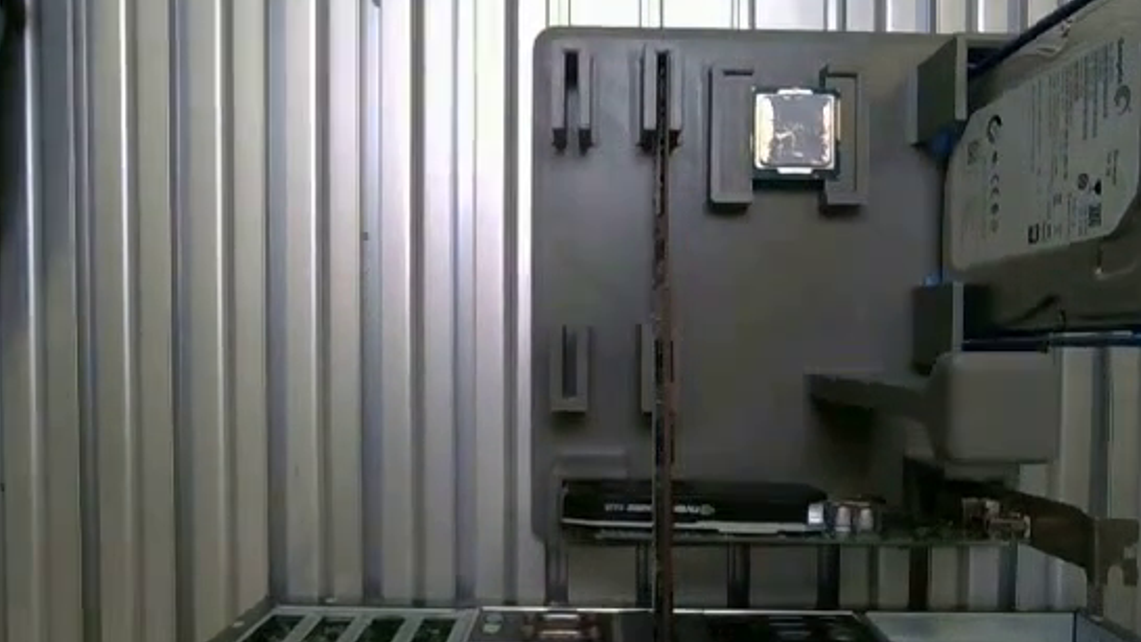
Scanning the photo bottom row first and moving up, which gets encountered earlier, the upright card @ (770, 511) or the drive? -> the upright card
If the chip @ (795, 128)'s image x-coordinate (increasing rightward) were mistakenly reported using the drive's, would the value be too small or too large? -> too large
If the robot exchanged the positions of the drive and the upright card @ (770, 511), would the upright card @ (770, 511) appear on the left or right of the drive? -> right
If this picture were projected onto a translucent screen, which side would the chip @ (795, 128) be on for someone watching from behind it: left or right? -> left
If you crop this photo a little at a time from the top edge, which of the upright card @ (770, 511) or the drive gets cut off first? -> the drive
